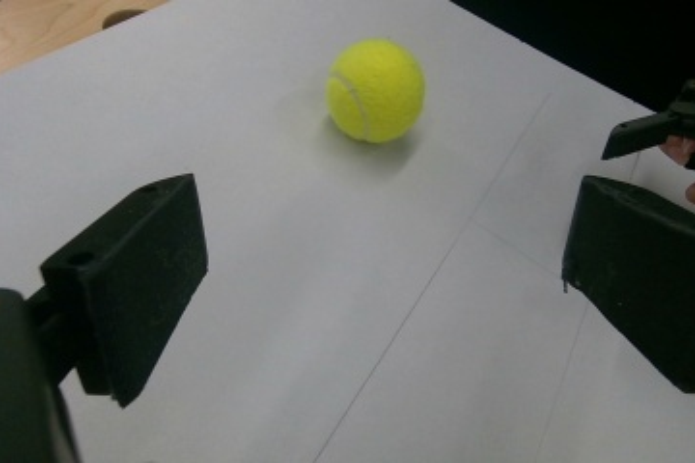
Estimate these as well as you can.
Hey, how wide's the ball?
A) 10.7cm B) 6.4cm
B

